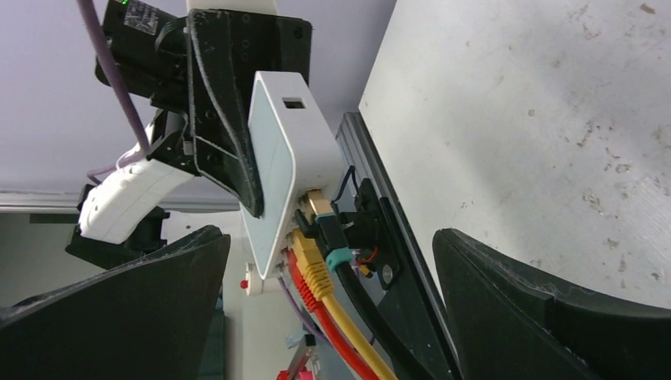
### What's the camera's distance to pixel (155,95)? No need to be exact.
~31 centimetres

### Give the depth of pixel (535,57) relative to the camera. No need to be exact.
~34 centimetres

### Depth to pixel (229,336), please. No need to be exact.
~240 centimetres

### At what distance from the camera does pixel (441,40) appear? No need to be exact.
~48 centimetres

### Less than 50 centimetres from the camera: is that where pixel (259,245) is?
Yes

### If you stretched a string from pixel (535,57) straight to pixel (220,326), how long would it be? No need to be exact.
~249 centimetres

